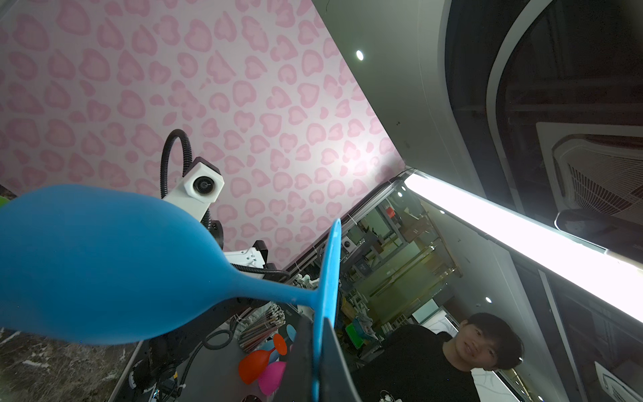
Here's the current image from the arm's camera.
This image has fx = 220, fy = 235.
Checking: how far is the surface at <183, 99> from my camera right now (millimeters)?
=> The camera is 665 millimeters from the surface at <183, 99>.
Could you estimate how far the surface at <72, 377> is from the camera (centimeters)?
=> Roughly 46.6 centimeters from the viewpoint.
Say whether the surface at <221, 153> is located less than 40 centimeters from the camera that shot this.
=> no
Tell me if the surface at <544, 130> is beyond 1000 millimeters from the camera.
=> yes
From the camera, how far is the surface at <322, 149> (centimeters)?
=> Approximately 79.7 centimeters.
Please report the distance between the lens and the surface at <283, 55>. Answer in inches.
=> Roughly 26.8 inches.
